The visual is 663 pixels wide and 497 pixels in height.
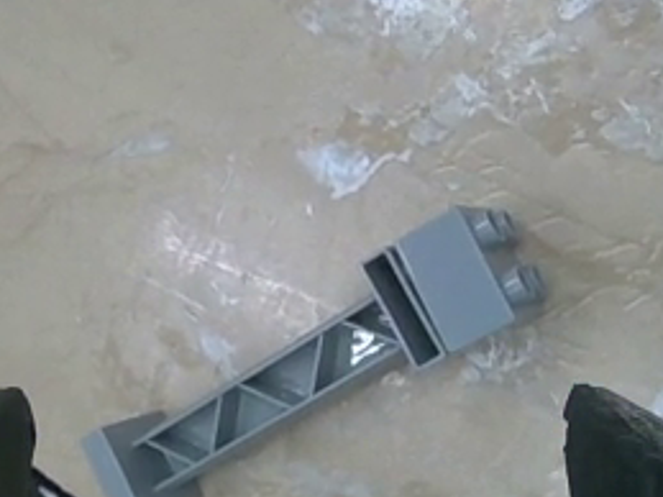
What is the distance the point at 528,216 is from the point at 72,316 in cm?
15.6

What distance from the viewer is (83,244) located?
13.04 inches

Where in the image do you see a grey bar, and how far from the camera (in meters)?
[321,377], 0.275 meters

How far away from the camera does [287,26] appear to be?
0.298 meters

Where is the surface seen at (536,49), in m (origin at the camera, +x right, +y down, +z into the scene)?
(0.053, -0.052, 0.268)

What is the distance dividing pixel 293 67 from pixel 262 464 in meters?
0.119

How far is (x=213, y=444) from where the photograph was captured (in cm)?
28.8

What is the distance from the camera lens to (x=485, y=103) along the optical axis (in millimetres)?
274

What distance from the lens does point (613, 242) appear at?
0.856 feet

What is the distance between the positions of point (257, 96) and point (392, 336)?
8.7 cm

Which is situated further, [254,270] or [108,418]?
[108,418]

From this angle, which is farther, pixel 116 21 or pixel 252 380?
pixel 116 21

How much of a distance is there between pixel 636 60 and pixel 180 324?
15.5cm

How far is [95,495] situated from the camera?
0.331 metres

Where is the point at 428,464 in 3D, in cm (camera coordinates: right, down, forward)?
(2.7, 6.1, 28.3)

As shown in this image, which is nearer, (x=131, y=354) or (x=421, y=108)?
(x=421, y=108)

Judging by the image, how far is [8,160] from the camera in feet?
1.128

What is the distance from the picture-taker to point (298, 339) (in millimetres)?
275
